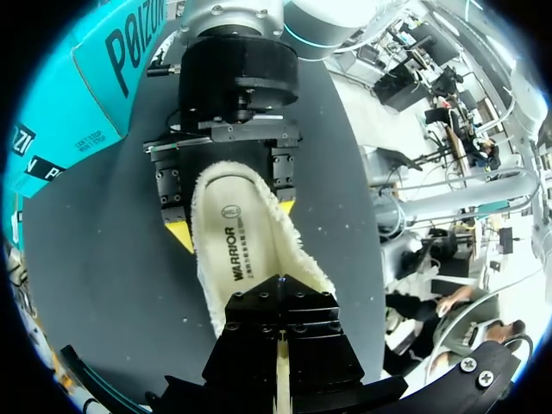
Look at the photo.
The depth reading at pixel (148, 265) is 147 mm.
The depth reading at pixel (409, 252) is 884 mm.
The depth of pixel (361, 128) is 1370 mm.
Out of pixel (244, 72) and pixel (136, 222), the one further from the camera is pixel (136, 222).
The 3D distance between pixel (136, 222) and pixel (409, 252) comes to 1203 mm.
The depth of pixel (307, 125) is 242 mm.
